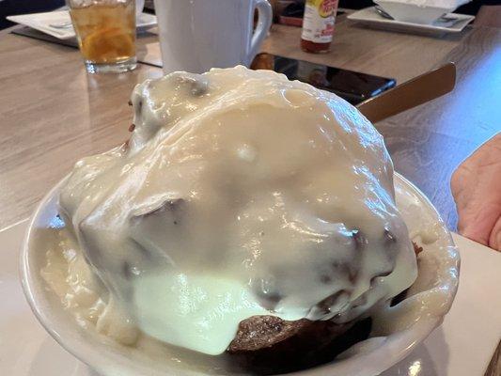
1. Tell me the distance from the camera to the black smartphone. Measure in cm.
84.3 cm.
